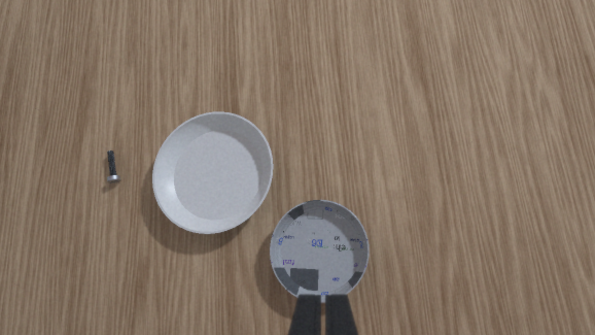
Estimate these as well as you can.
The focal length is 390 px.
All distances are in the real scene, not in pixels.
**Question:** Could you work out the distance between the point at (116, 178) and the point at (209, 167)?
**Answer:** About 0.09 m.

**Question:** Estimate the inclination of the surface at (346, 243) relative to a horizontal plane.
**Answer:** About 0°.

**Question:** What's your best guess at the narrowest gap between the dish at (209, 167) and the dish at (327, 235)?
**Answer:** About 0.02 m.

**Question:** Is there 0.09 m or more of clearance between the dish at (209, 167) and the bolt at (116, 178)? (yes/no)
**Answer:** No.

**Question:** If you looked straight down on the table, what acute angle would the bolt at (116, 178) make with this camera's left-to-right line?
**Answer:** About 75°.

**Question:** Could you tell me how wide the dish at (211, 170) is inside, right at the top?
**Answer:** About 0.11 m.

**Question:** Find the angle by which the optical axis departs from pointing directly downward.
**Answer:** About 16°.

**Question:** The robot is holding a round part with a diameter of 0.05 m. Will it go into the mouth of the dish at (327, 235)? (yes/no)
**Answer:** Yes.

